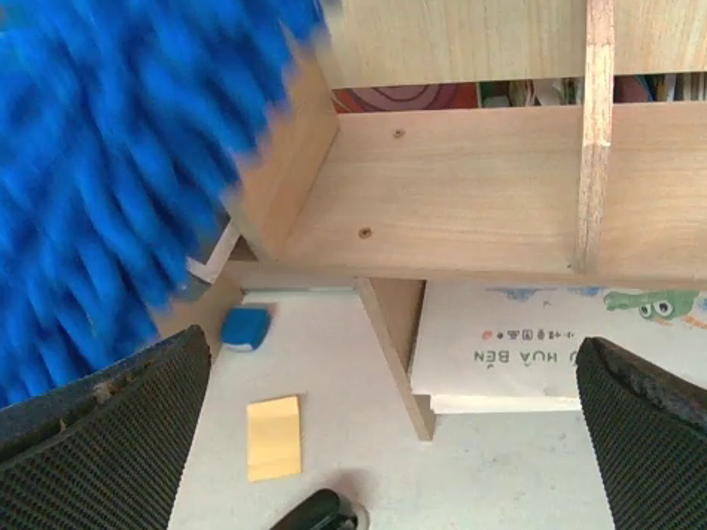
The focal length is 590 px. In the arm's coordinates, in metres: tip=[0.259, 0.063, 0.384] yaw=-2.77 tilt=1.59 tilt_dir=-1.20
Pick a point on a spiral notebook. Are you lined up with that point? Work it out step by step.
Spiral notebook: pixel (497, 346)
Going straight down, the gripper lands at: (457, 520)
Offset right in the picture: about 0.023 m
Offset up in the picture: about 0.156 m
Picture right, in the arm's axes = (cos(yaw), sin(yaw)) = (cos(-2.77), sin(-2.77)) = (-0.932, -0.363)
Picture up, in the arm's axes = (-sin(yaw), cos(yaw)) = (0.363, -0.932)
Move = offset right * picture right + offset up * picture up = 0.023 * (-0.932, -0.363) + 0.156 * (0.363, -0.932) = (0.035, -0.154) m
New position = tip + move = (0.259, 0.063) + (0.035, -0.154) = (0.294, -0.091) m
Length of the move = sqrt(0.035^2 + (-0.154)^2) = 0.158 m
Lined up (within 0.02 m)? 0.158 >= 0.02, so no
